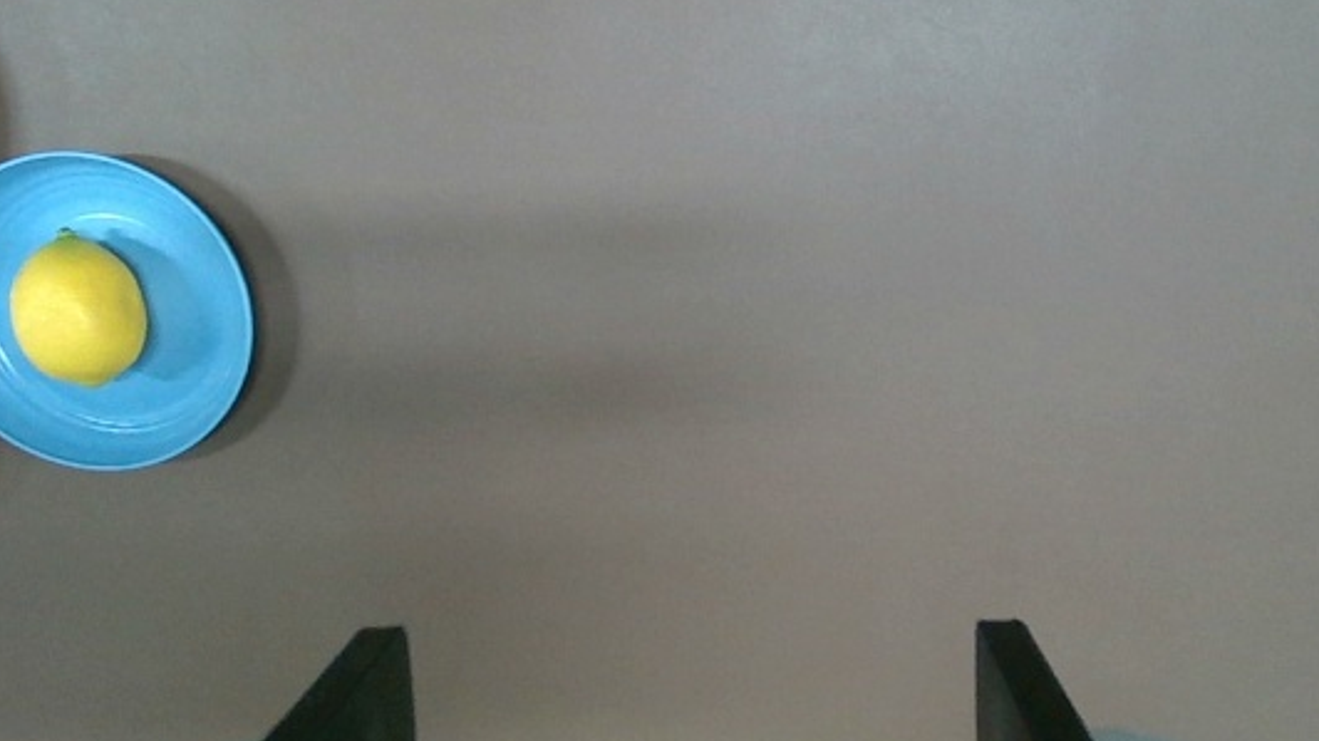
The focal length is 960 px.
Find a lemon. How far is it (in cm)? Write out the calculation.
Location: (75, 313)
Edges: (48, 375), (110, 251)
Apparent span = sqrt((110 - 48)**2 + (375 - 251)**2) = 139 px
Actual span ~ 7.8 cm
Depth = focal length * actual span / apparent span = 960 * 7.8 / 139 = 53.9 cm
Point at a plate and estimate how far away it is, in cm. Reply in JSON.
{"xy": [199, 330], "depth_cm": 59.0}
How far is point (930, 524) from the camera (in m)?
0.625
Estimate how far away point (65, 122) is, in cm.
57.6
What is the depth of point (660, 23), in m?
0.566
